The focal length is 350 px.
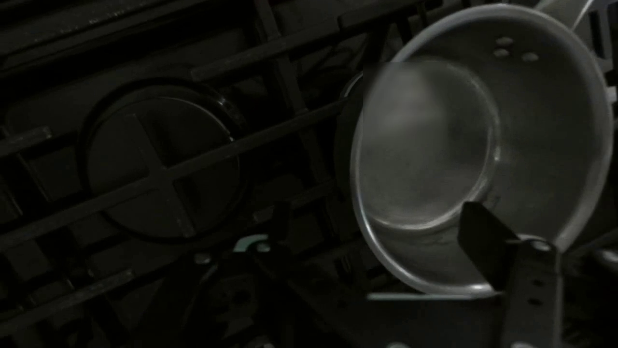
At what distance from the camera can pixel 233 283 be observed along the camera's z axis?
0.11 meters

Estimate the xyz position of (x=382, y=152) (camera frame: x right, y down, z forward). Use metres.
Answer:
(0.050, -0.017, 0.249)

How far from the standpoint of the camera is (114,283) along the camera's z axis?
233 mm

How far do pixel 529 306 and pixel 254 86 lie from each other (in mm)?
240

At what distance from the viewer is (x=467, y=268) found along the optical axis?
22.2 cm

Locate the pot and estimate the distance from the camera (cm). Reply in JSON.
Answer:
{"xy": [545, 140], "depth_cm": 23.0}

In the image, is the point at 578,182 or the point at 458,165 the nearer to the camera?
the point at 578,182

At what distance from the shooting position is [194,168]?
0.23 m

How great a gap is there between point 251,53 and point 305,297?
7.02 inches

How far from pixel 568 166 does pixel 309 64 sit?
0.19 meters

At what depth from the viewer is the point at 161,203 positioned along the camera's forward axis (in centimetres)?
25.1

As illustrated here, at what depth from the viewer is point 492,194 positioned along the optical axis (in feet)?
0.85

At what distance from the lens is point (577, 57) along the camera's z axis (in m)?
0.18

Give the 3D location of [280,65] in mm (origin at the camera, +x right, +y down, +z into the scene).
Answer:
(-20, -73, 234)

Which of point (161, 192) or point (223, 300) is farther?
point (161, 192)

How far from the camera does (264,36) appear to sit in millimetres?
236

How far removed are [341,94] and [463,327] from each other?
232 millimetres
